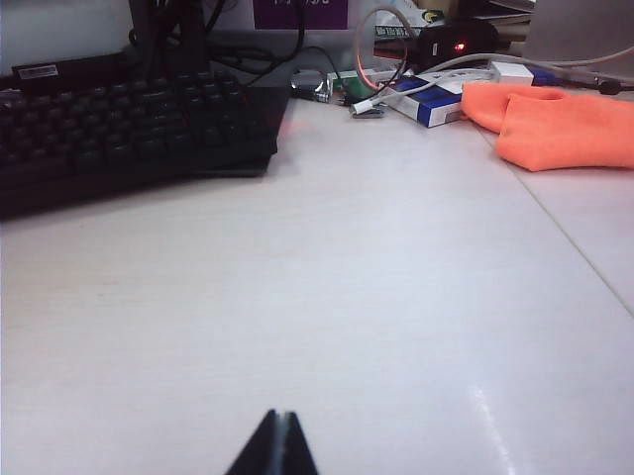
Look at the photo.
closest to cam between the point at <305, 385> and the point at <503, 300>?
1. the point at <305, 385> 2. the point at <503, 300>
1
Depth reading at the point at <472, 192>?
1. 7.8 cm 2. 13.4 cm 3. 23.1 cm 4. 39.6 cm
4
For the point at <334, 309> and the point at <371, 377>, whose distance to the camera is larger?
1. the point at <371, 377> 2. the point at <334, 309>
2
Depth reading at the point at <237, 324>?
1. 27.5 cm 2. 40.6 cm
1
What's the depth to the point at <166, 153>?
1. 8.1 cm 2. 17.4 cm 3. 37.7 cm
3
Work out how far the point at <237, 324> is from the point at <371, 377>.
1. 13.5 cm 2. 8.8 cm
2
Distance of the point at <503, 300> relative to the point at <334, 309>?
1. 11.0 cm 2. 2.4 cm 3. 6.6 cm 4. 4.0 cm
1
